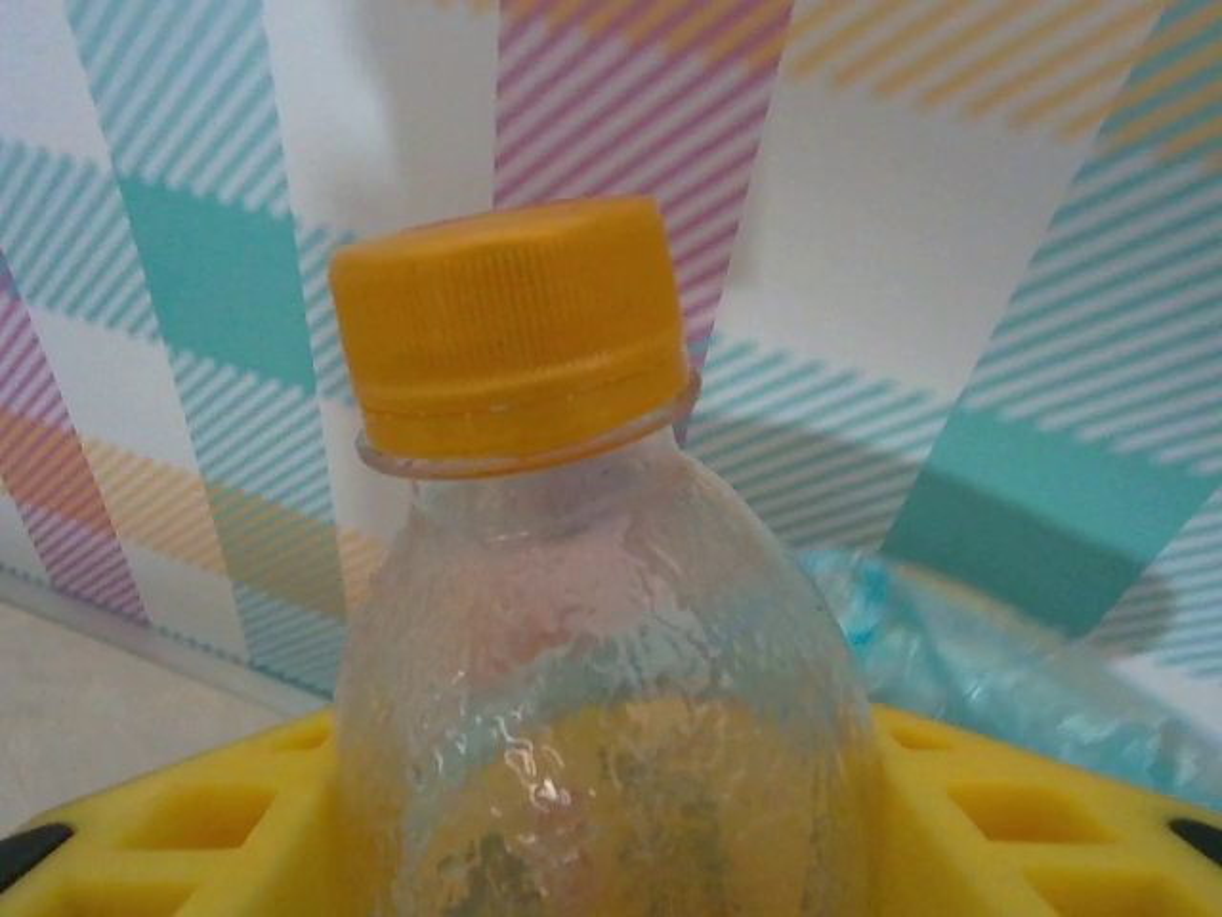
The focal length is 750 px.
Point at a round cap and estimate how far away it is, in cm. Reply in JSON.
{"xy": [506, 333], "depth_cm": 6.8}
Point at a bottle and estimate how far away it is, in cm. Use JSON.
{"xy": [604, 715], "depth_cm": 6.6}
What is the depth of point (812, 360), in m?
0.265
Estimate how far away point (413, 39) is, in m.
0.243
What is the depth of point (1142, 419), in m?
0.241
